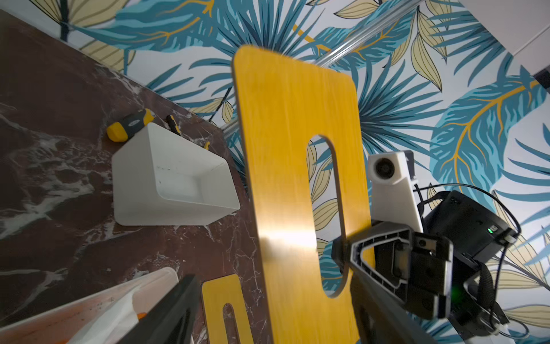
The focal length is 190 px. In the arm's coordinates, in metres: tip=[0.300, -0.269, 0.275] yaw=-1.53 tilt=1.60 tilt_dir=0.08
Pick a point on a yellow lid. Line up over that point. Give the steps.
Yellow lid: pixel (285, 238)
Where the gripper would land: below the picture
Error right in the picture ≈ 0.000 m
Error up in the picture ≈ 0.023 m
Picture right, in the arm's axes = (cos(yaw), sin(yaw)) = (cos(-1.53), sin(-1.53)) = (0.041, -0.999)
Picture up, in the arm's axes = (-sin(yaw), cos(yaw)) = (0.999, 0.041)
Move = error right * picture right + error up * picture up = 0.000 * (0.041, -0.999) + 0.023 * (0.999, 0.041) = (0.023, 0.001) m
Goal = tip + move = (0.300, -0.269) + (0.023, 0.001) = (0.323, -0.268) m
Length of the move = sqrt(0.023^2 + 0.001^2) = 0.023 m
Lined up to begin with (within 0.02 m)? 0.023 >= 0.02, so no
